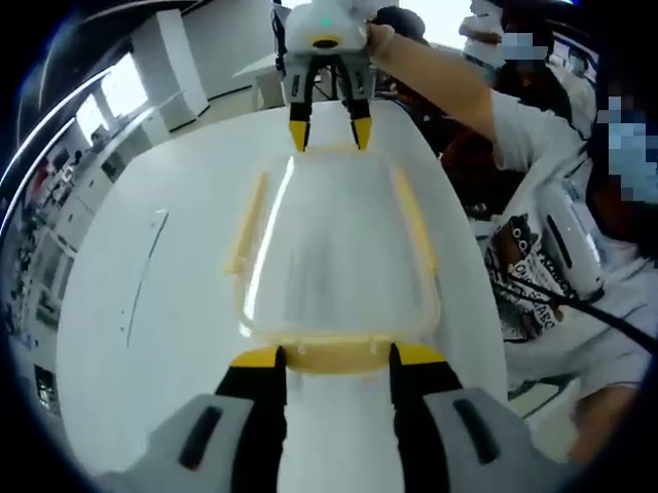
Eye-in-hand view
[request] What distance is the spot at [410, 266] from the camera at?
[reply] 10.3 inches.
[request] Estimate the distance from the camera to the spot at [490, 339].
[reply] 7.7 inches.
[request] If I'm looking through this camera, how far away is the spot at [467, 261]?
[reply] 10.1 inches.
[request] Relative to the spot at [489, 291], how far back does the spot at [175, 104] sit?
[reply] 88.2 inches.
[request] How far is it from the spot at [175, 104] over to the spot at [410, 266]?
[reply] 178.0 inches.
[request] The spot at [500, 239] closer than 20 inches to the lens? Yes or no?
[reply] Yes.
